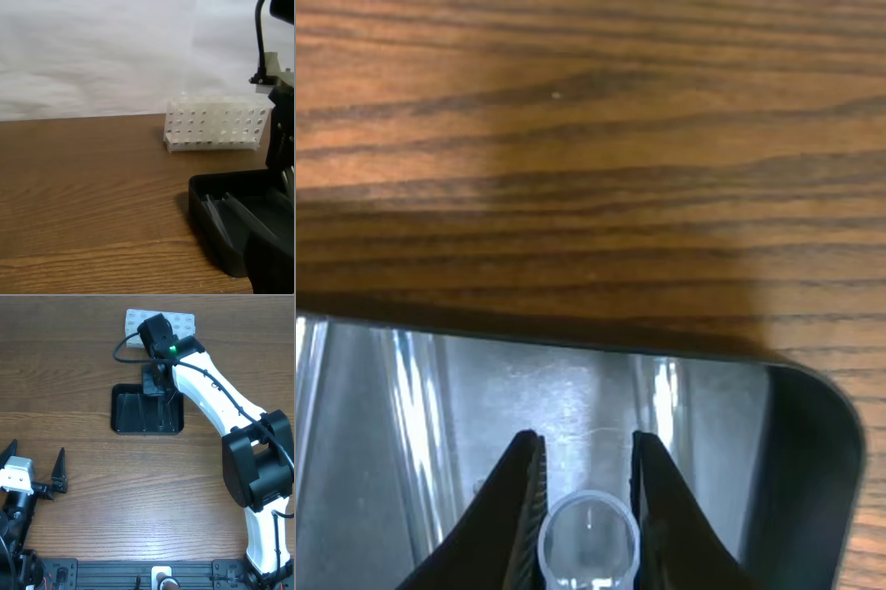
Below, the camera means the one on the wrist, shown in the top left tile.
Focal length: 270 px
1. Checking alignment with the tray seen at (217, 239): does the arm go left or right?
Right
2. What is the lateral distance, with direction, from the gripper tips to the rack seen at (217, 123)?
Right: 178 millimetres
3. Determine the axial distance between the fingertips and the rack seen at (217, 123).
387 millimetres
